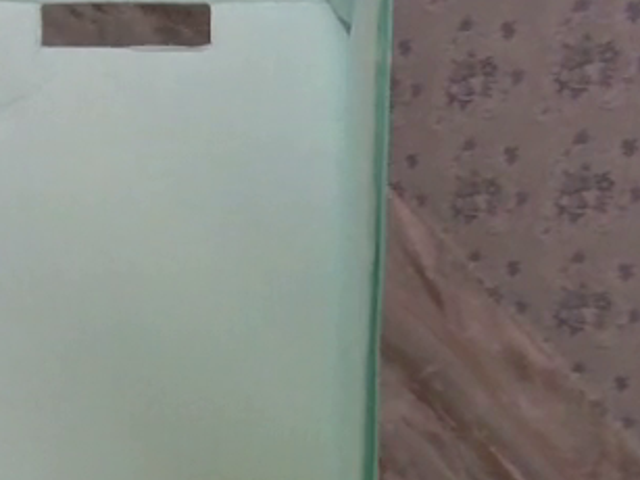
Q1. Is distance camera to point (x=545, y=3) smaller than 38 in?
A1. Yes

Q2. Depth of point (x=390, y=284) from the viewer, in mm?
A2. 564

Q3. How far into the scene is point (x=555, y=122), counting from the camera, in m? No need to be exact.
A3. 0.56

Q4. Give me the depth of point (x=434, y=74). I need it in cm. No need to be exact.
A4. 61

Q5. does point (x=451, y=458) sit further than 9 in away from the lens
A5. Yes

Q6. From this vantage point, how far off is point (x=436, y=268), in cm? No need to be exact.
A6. 60

